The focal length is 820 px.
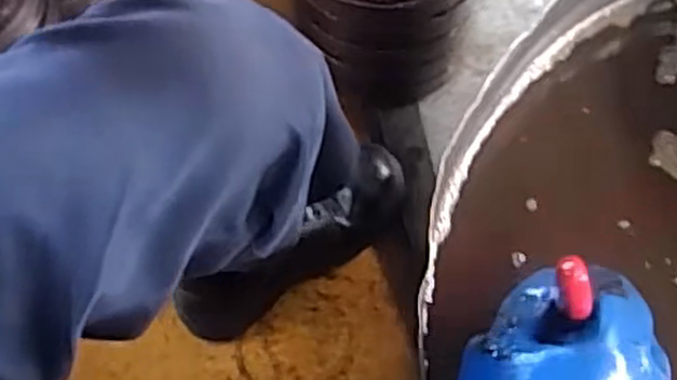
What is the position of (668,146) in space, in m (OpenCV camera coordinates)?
(0.219, -0.029, 0.523)

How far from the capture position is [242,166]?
43.0 centimetres

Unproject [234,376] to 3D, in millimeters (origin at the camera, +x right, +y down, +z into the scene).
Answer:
(-100, 184, 828)

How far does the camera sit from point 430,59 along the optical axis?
31.45 inches

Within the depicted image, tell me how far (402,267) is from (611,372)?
51.9 cm

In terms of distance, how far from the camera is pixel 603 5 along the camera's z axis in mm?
563

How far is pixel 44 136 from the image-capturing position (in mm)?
407

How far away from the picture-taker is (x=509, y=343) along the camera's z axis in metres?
0.358

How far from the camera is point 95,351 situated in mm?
846

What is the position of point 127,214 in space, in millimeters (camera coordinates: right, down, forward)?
(-102, 12, 415)

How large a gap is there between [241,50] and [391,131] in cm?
49.6

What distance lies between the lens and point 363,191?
0.834m

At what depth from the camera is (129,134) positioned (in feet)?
1.317

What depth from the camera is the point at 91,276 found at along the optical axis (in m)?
0.426

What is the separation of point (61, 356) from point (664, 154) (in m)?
0.385
